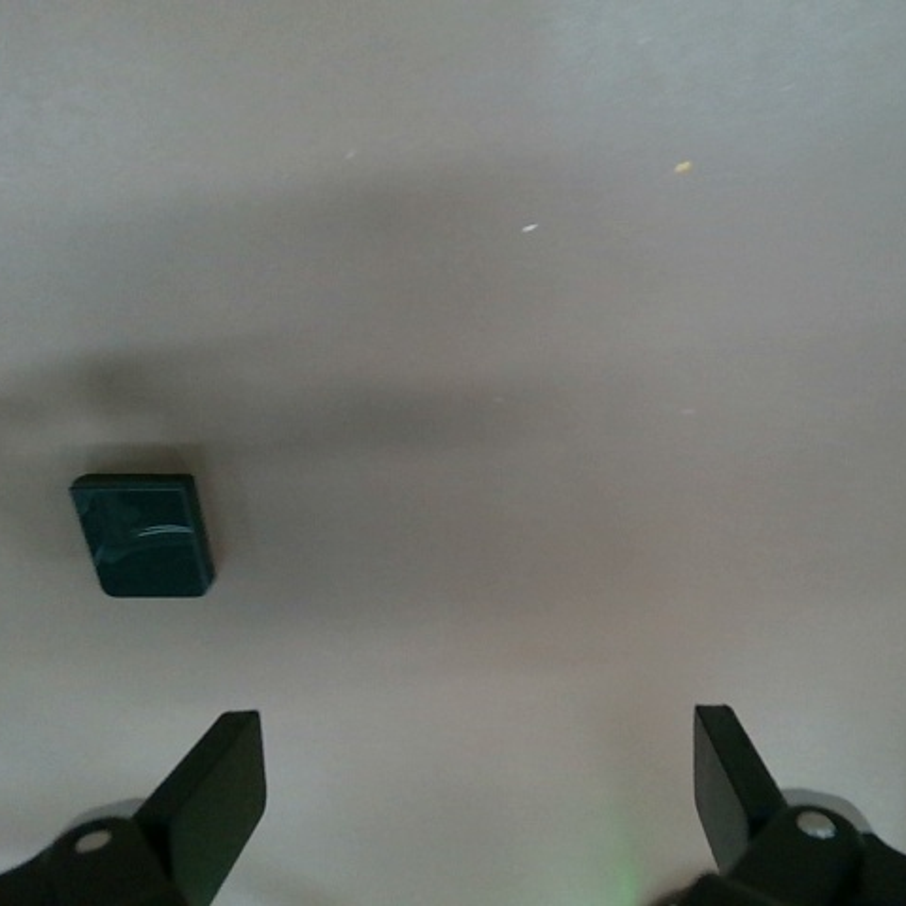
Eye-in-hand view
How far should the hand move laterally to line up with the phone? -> Left: 22.2cm.
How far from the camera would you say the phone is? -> ~44.7cm.
